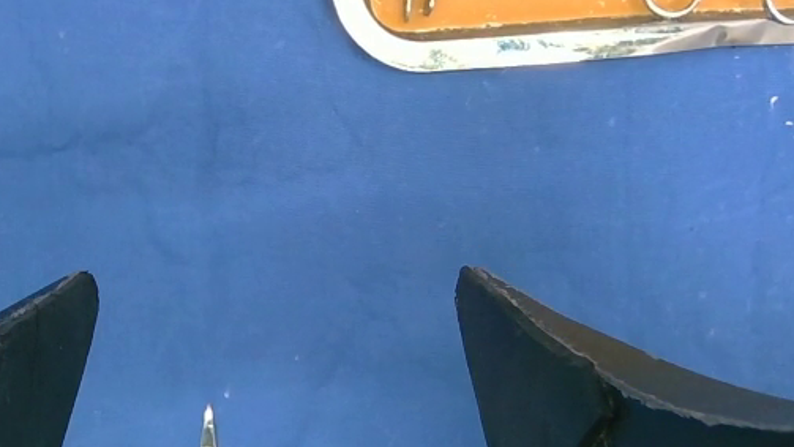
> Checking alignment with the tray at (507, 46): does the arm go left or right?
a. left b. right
b. right
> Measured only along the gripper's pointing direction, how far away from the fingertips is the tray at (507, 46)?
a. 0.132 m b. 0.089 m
a. 0.132 m
